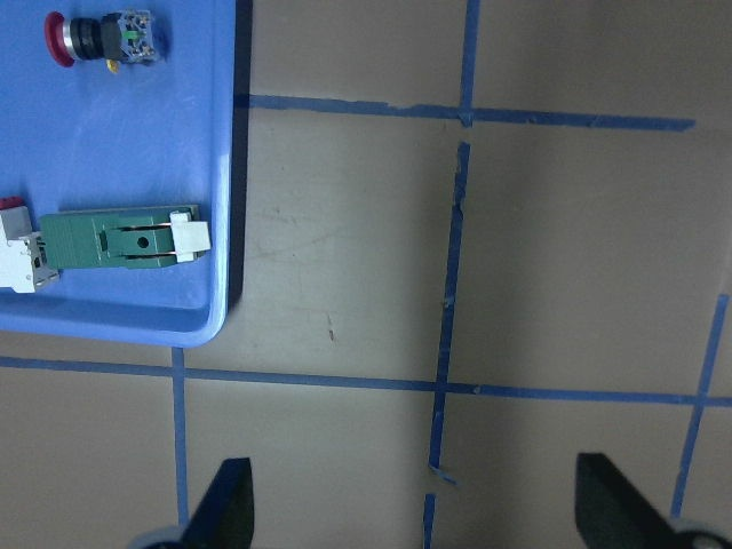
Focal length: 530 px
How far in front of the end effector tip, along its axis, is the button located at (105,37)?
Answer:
That'd be 249 millimeters.
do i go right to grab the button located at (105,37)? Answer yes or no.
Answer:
No.
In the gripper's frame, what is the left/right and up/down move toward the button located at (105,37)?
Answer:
Shift 206 millimeters to the left and 205 millimeters up.
